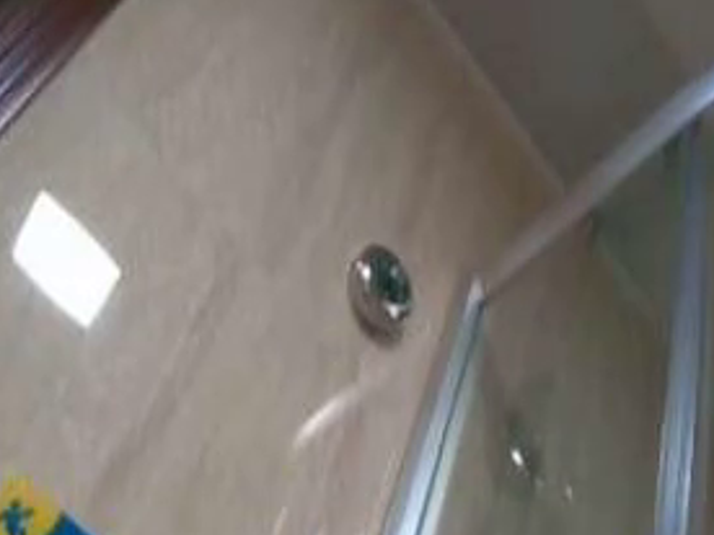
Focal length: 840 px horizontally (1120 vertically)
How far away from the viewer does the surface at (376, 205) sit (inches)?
46.6 inches.
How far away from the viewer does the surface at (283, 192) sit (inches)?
42.7 inches.
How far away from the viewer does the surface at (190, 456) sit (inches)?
33.7 inches.
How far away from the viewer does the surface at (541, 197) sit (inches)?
56.9 inches.
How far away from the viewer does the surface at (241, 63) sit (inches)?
44.4 inches.
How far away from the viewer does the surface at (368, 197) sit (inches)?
46.3 inches.
